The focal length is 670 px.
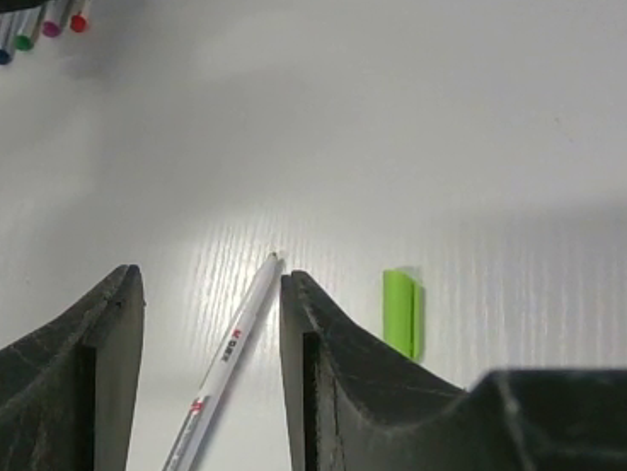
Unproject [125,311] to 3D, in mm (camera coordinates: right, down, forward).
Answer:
(-37, 15, 130)

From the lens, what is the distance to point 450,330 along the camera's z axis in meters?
0.28

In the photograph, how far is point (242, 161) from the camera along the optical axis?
1.139 ft

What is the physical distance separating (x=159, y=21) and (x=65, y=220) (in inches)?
5.51

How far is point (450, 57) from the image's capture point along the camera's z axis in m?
0.33

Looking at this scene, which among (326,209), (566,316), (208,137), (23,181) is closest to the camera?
(566,316)

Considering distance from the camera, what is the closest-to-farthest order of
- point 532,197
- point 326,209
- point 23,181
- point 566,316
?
point 566,316 → point 532,197 → point 326,209 → point 23,181

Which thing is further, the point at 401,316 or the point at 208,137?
the point at 208,137

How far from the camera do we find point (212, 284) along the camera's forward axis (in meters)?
0.33

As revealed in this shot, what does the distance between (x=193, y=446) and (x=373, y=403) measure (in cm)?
24.1

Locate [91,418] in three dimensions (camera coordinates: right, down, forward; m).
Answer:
(-0.033, 0.027, 0.099)

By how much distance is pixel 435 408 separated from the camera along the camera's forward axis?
0.244 feet

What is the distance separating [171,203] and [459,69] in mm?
160

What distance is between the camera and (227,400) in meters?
0.30

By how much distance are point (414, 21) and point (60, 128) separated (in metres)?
0.22

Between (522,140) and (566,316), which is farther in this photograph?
(522,140)

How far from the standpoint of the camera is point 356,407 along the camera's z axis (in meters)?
0.07

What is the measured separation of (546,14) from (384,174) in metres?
0.11

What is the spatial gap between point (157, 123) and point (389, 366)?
314 millimetres

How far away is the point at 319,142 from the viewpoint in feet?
1.10

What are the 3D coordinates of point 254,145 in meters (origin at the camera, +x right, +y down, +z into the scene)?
(-0.031, -0.047, 0.348)

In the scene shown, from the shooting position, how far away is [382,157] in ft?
1.05

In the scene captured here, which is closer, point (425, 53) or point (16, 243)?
point (425, 53)
